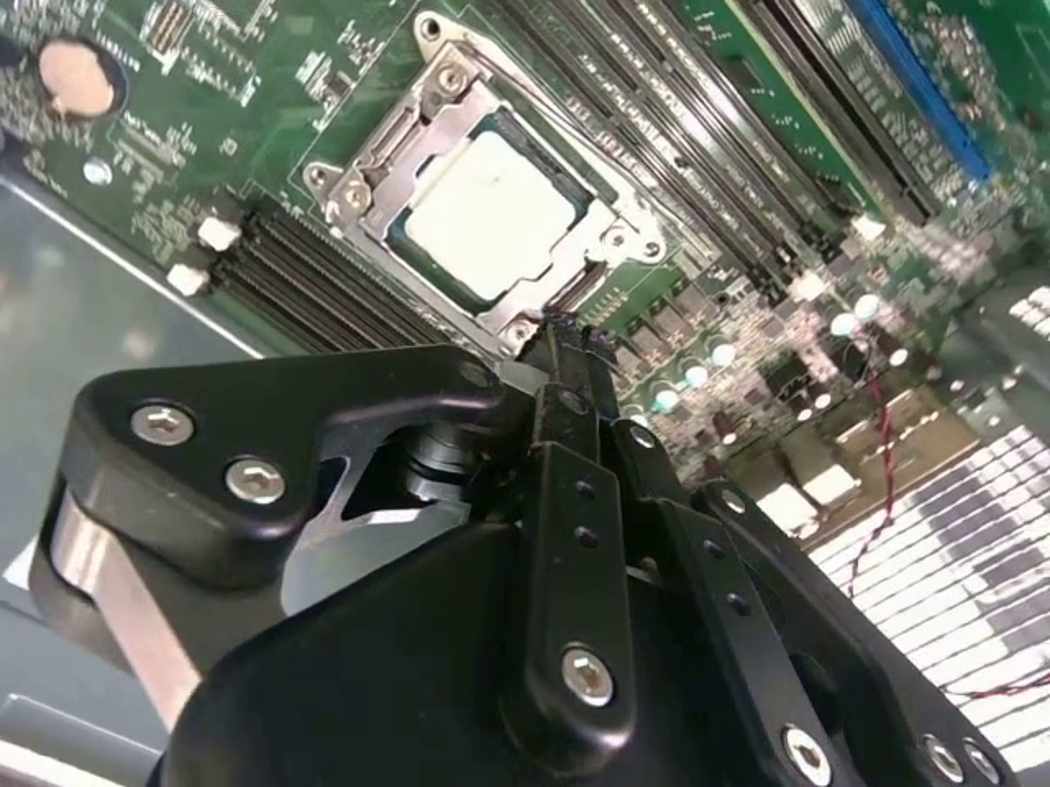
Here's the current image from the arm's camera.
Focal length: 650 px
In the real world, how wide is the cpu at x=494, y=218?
Maybe 0.043 meters.
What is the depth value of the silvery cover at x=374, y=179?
Depth: 0.199 meters.
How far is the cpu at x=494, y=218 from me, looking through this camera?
I'd estimate 0.202 meters.
